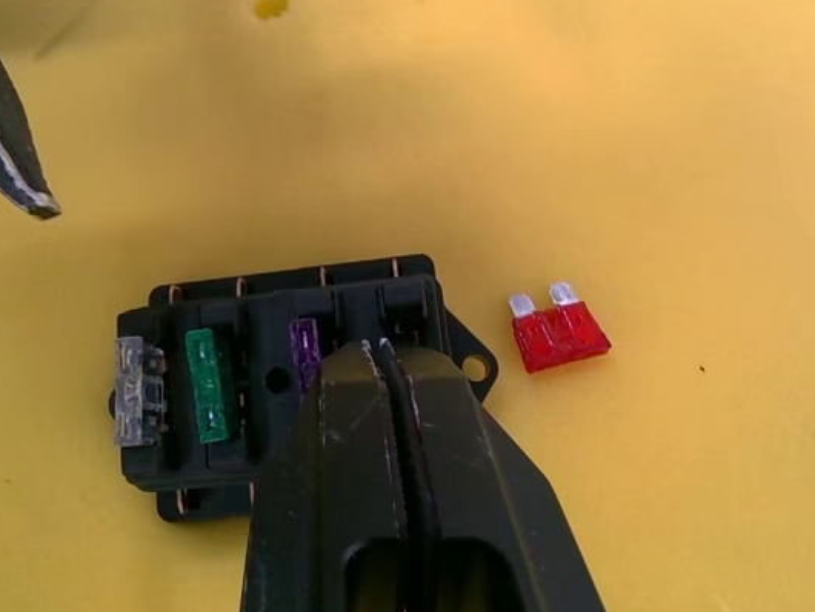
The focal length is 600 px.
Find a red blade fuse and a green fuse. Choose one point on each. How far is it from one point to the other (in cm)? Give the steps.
Red blade fuse: pixel (560, 335), depth ≈ 13.3 cm
Green fuse: pixel (208, 360), depth ≈ 12.6 cm
Offset in the image plane ≈ 7.7 cm
Depth offset = 13.3 − 12.6 = 0.7 cm
Straight-line distance = √(offset in the image plane² + depth offset²) = √(7.7² + 0.7²) = 7.7 cm
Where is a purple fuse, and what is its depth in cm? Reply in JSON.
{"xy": [303, 332], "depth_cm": 12.8}
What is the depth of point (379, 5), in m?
0.177
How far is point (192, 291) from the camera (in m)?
0.141
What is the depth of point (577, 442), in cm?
12.5
